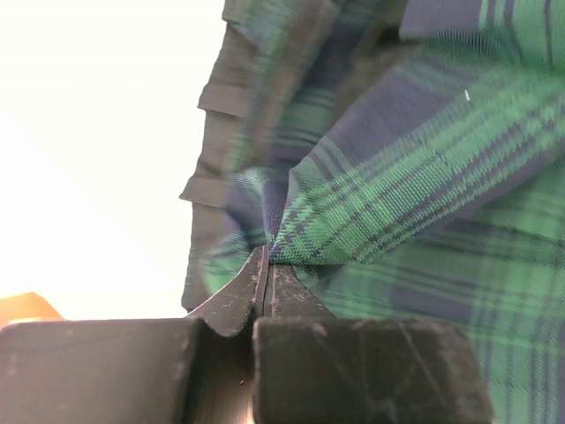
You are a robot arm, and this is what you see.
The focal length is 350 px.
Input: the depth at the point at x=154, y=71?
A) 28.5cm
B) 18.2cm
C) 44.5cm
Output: A)
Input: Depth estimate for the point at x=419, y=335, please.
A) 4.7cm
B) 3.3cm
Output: B)
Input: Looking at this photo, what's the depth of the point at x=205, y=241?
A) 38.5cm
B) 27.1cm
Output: B)
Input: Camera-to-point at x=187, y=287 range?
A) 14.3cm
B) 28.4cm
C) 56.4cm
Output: B)
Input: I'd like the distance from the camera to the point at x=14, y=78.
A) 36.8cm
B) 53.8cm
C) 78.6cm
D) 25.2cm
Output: A)
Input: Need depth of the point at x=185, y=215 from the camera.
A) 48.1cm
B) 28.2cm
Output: B)
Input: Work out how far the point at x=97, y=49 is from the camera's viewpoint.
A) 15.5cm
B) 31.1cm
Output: B)
